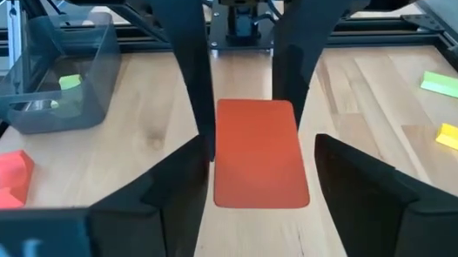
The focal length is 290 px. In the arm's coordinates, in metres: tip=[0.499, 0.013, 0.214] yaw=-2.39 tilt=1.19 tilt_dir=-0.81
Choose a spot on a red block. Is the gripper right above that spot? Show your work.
Red block: at (14, 165)
Where the gripper would land: (268, 148)
Error right in the image: about -0.282 m
Error up in the image: about 0.124 m, ignoring height (the point only appears below the landing spot because of the viewpoint)
Image right, in the arm's axes = (cos(yaw), sin(yaw)) = (cos(-2.39), sin(-2.39)) = (-0.731, -0.683)
Image up, in the arm's axes = (-sin(yaw), cos(yaw)) = (0.683, -0.731)
Move = error right * image right + error up * image up = -0.282 * (-0.731, -0.683) + 0.124 * (0.683, -0.731) = (0.291, 0.102) m
Goal = tip + move = (0.499, 0.013) + (0.291, 0.102) = (0.790, 0.115) m
Length of the move = sqrt(0.291^2 + 0.102^2) = 0.308 m
Lined up (within 0.02 m)? 0.308 >= 0.02, so no
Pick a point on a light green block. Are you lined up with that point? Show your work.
Light green block: at (438, 83)
Where the gripper would land: (268, 148)
Error right in the image: about 0.291 m
Error up in the image: about 0.275 m
Image right, in the arm's axes = (cos(yaw), sin(yaw)) = (cos(-2.39), sin(-2.39)) = (-0.731, -0.683)
Image up, in the arm's axes = (-sin(yaw), cos(yaw)) = (0.683, -0.731)
Move = error right * image right + error up * image up = 0.291 * (-0.731, -0.683) + 0.275 * (0.683, -0.731) = (-0.025, -0.400) m
Goal = tip + move = (0.499, 0.013) + (-0.025, -0.400) = (0.474, -0.387) m
Length of the move = sqrt((-0.025)^2 + (-0.400)^2) = 0.401 m
Lined up (within 0.02 m)? 0.401 >= 0.02, so no
